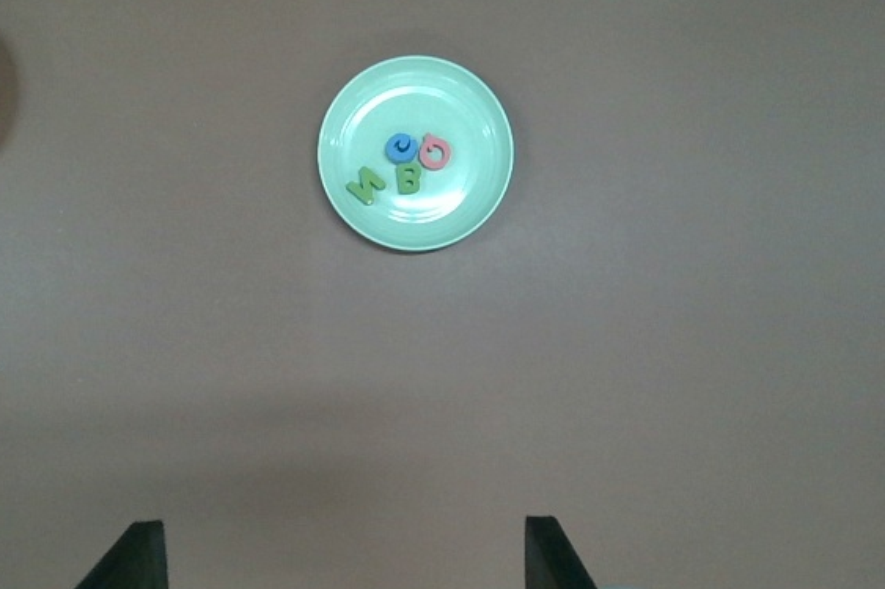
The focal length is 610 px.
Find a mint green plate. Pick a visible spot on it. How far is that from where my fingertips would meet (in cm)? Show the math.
Where the fingertips would meet: pixel (345, 528), depth ≈ 16.4 cm
Mint green plate: pixel (418, 96), depth ≈ 63.0 cm
Forward = object depth - fingertip depth = 63.0 - 16.4 = 46.6 cm
Right of the fingertips ≈ 4.5 cm
Down from the fingertips ≈ -27.8 cm
Total distance = √(forward² + right² + down²) = √(46.6² + 4.5² + (-27.8)²) = 54.4 cm
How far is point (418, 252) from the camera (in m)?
0.63
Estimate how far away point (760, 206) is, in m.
0.62
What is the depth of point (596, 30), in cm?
63.1
